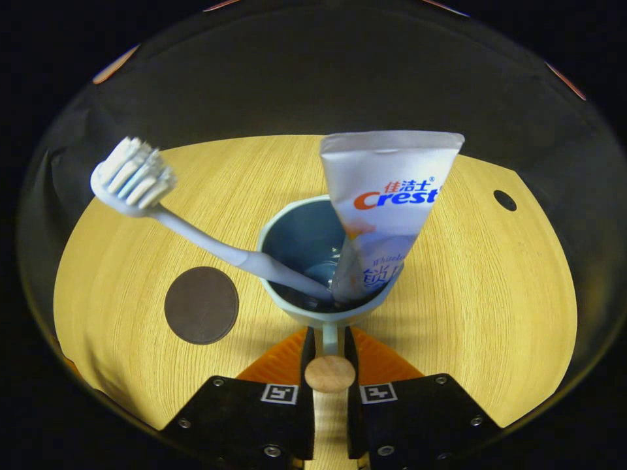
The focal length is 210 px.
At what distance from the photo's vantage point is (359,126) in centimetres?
32.1

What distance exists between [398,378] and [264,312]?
14.0cm

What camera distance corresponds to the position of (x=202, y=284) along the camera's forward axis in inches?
7.80

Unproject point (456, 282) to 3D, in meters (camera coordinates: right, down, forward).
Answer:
(0.155, 0.058, 0.185)

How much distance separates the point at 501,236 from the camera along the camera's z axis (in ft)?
0.703

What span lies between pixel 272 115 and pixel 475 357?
0.498 metres

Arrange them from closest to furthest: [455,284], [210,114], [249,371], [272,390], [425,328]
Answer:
[272,390] → [249,371] → [425,328] → [455,284] → [210,114]

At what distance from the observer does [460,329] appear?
0.153 metres

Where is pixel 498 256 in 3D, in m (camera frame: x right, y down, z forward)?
(0.245, 0.030, 0.197)

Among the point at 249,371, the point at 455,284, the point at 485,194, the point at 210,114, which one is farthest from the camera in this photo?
the point at 210,114

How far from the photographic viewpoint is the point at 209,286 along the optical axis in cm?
19.7

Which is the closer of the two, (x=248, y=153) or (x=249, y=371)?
(x=249, y=371)

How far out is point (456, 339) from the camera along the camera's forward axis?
14.8 centimetres

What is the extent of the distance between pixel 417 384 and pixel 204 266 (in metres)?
0.229

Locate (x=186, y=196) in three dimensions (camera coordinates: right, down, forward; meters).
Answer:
(-0.201, -0.069, 0.282)

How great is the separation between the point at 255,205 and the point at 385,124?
0.269 metres

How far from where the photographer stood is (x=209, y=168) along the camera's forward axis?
321 millimetres

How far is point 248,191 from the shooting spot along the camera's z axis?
0.277 meters

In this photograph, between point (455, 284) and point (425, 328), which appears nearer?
point (425, 328)

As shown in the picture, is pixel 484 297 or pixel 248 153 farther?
pixel 248 153

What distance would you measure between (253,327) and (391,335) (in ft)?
0.420

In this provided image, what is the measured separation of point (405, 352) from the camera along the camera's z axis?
150 millimetres

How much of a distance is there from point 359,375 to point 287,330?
0.106 meters
